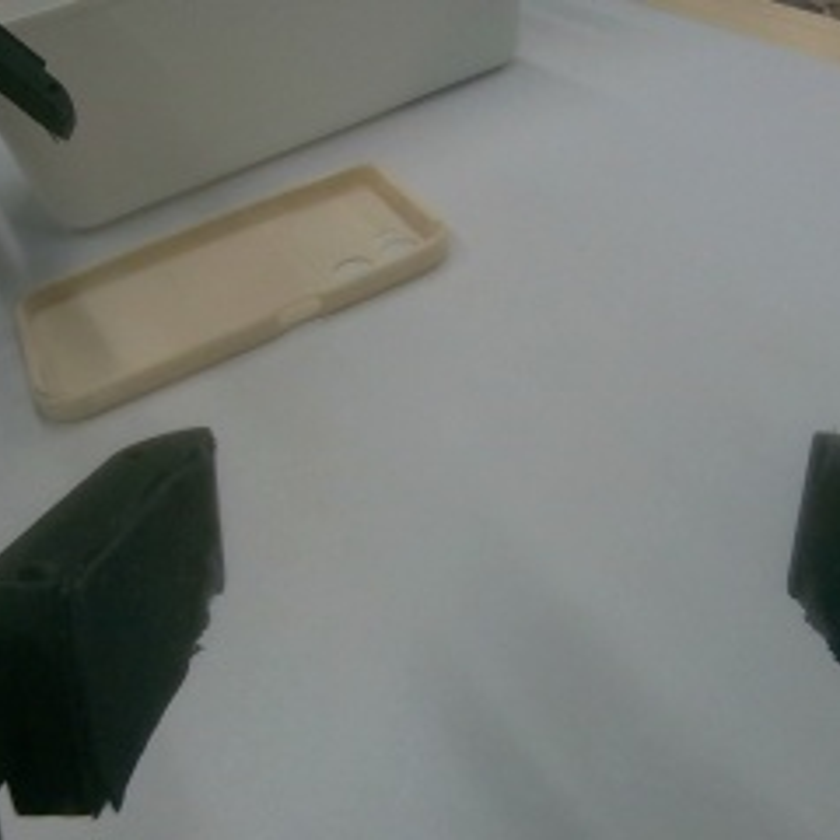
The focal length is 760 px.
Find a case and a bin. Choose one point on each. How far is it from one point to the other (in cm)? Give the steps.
Case: at (229, 278), depth: about 31.0 cm
Bin: at (236, 89), depth: about 34.1 cm
Offset in the image plane: about 9.1 cm
Depth offset = 34.1 - 31.0 = 3.1 cm
Distance = sqrt(offset in the image plane^2 + depth offset^2) = sqrt(9.1^2 + 3.1^2) = 9.6 cm
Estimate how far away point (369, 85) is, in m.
0.38
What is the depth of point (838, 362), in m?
0.25
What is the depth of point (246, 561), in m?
0.22
